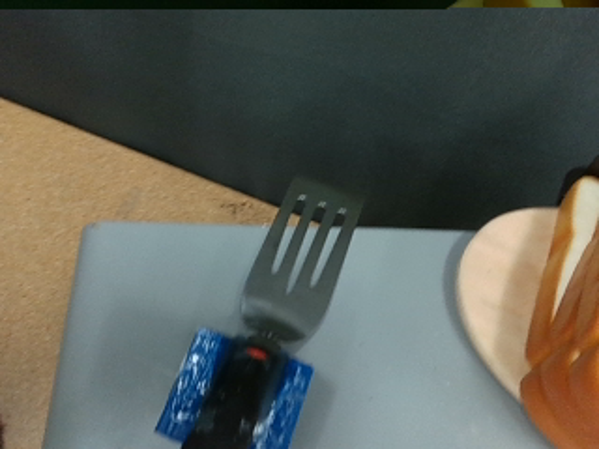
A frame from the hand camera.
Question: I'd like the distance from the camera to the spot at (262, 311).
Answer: about 27.5 cm

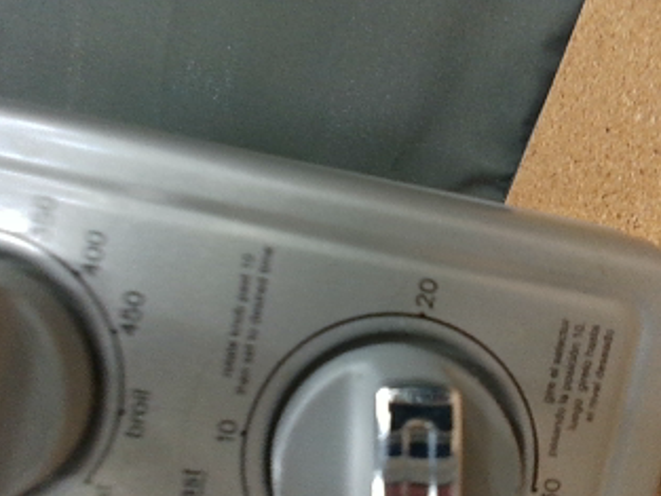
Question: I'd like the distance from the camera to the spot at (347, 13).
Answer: about 33.8 cm

